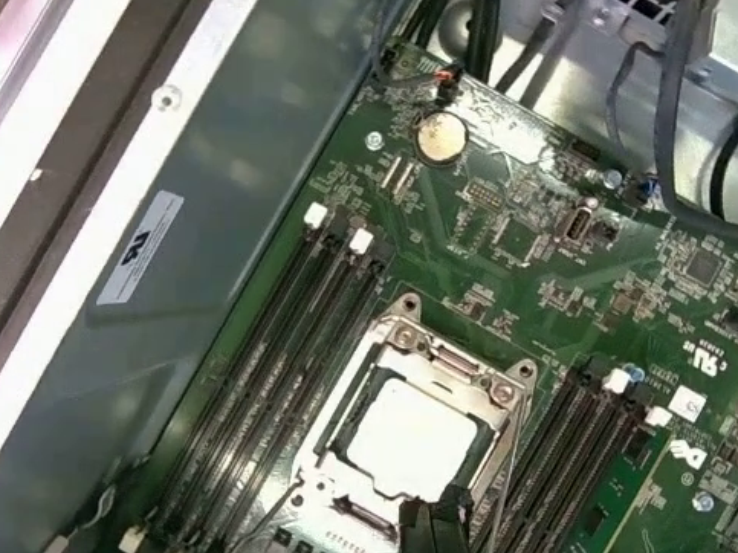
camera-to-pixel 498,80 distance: 270 mm
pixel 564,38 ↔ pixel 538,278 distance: 110 mm
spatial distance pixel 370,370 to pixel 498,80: 140 mm
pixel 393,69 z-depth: 256 mm
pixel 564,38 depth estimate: 269 mm
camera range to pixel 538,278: 253 mm
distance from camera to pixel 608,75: 268 mm
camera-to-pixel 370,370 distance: 250 mm
